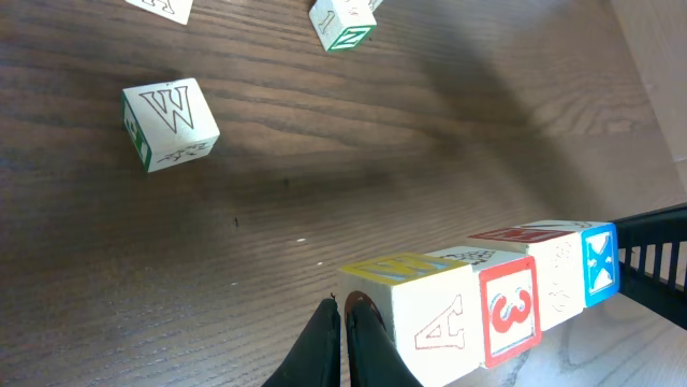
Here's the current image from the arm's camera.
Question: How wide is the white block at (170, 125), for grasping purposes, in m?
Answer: 0.036 m

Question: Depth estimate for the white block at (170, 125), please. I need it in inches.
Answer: 5.8 in

